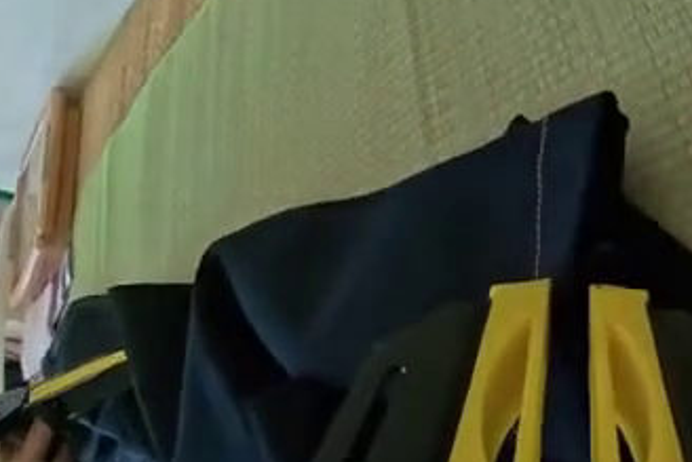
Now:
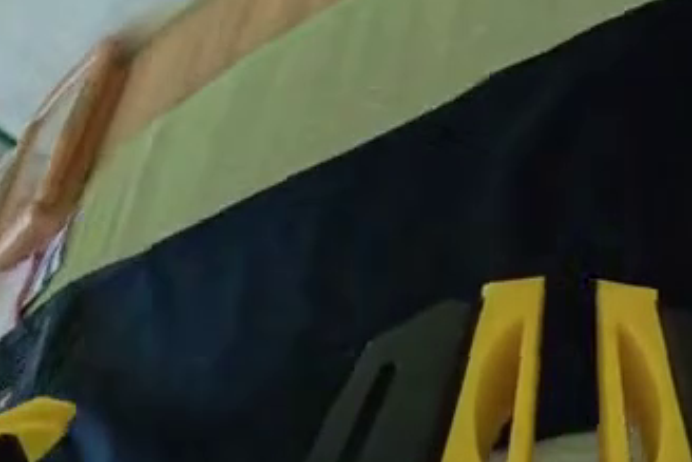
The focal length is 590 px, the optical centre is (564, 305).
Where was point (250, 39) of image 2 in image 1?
[152, 58]
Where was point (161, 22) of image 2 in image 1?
[92, 61]
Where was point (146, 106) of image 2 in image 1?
[99, 135]
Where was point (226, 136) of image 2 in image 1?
[151, 142]
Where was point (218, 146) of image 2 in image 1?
[148, 151]
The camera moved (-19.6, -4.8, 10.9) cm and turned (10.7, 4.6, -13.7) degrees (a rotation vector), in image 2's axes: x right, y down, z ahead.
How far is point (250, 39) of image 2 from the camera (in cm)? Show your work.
Same point in image 1: (152, 58)
Lens distortion: too large to triangulate
Estimated depth ≈ 62.5 cm
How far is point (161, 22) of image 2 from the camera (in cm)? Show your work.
Same point in image 1: (92, 61)
Lens distortion: too large to triangulate
Estimated depth ≈ 85.5 cm
